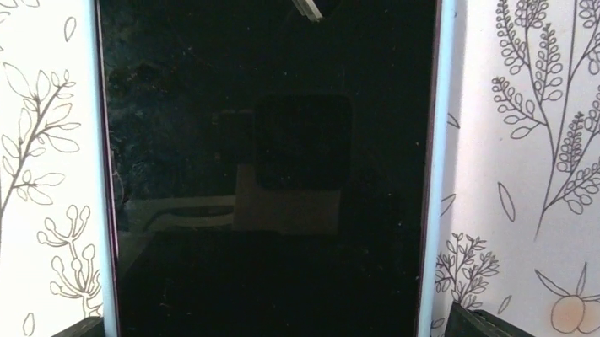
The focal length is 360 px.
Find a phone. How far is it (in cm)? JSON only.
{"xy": [272, 104], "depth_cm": 8.4}
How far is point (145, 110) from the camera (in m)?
0.085
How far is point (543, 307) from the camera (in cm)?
9.7
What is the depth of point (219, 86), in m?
0.084
